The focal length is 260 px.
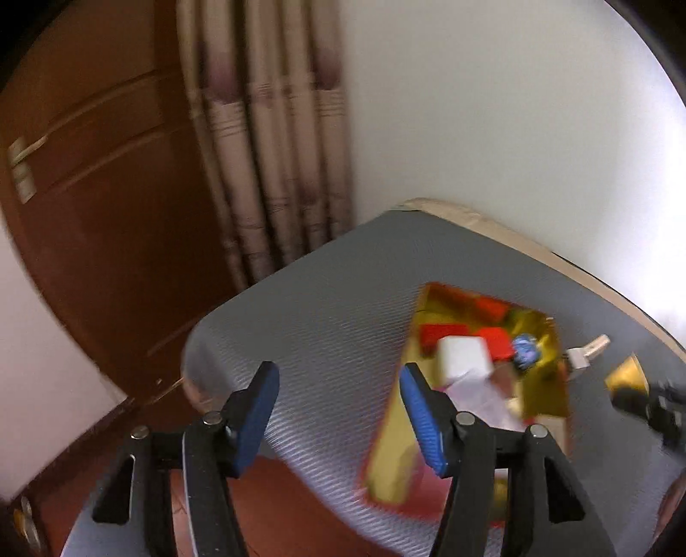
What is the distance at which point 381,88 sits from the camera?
21.45 inches

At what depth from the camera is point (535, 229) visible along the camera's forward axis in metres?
0.478

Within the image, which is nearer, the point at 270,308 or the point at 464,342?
the point at 464,342

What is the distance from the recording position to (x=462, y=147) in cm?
50.8

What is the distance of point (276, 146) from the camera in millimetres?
589

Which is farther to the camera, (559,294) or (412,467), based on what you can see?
(559,294)

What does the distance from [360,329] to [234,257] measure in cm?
51.7

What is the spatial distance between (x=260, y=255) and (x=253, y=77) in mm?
494

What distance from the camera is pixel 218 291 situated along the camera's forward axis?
84.1cm

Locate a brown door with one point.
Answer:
[107,193]

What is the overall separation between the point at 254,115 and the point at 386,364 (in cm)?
62.2

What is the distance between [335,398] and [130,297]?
2.385ft

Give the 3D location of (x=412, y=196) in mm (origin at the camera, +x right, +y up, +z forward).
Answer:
(199, 273, 687)

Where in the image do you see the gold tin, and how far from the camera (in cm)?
(545,385), 20.8 cm

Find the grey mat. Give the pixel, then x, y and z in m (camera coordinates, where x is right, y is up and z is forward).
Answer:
(325, 309), at (-0.020, -0.020, 0.344)

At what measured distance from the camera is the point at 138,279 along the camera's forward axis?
2.001 ft

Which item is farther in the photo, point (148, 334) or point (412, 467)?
point (148, 334)

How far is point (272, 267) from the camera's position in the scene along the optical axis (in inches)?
30.29

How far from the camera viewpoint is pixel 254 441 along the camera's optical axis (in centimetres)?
7.6

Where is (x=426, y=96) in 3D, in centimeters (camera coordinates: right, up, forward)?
(20.8, 48.1, 48.6)
